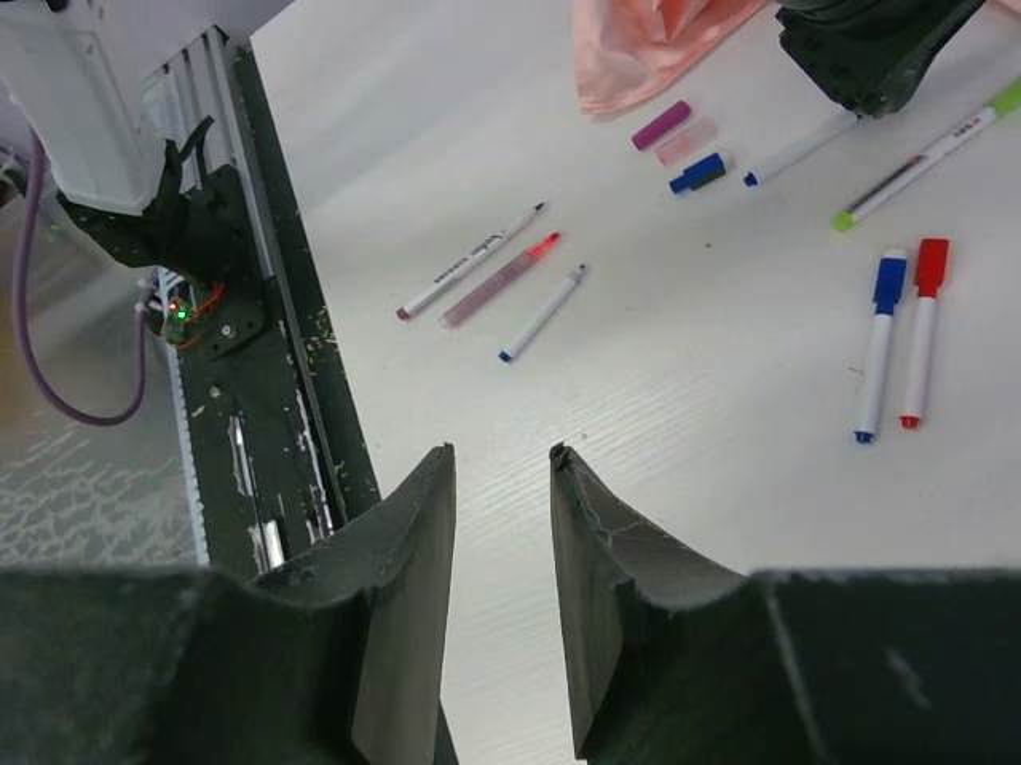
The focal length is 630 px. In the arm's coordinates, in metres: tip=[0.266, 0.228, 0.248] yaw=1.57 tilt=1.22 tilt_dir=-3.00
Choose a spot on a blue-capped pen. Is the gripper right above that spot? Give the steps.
Blue-capped pen: at (895, 262)
Spot straight below the gripper: (656, 527)
Error right in the picture ≈ 0.143 m
Error up in the picture ≈ 0.136 m
Picture right, in the arm's axes = (cos(yaw), sin(yaw)) = (cos(1.57), sin(1.57)) = (0.001, 1.000)
Picture up, in the arm's axes = (-sin(yaw), cos(yaw)) = (-1.000, 0.001)
Move = error right × picture right + error up × picture up = 0.143 × (0.001, 1.000) + 0.136 × (-1.000, 0.001) = (-0.136, 0.143) m
Goal = tip + move = (0.266, 0.228) + (-0.136, 0.143) = (0.130, 0.371) m
Distance to move = √((-0.136)² + 0.143²) = 0.197 m
Lined up (within 0.02 m)? 0.197 ≥ 0.02, so no
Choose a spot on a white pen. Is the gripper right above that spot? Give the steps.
White pen: at (501, 238)
Spot straight below the gripper: (656, 527)
Error right in the picture ≈ -0.095 m
Error up in the picture ≈ 0.207 m
Picture right, in the arm's axes = (cos(yaw), sin(yaw)) = (cos(1.57), sin(1.57)) = (0.001, 1.000)
Picture up, in the arm's axes = (-sin(yaw), cos(yaw)) = (-1.000, 0.001)
Move = error right × picture right + error up × picture up = -0.095 × (0.001, 1.000) + 0.207 × (-1.000, 0.001) = (-0.207, -0.095) m
Goal = tip + move = (0.266, 0.228) + (-0.207, -0.095) = (0.059, 0.133) m
Distance to move = √((-0.207)² + (-0.095)²) = 0.228 m
Lined up (within 0.02 m)? 0.228 ≥ 0.02, so no
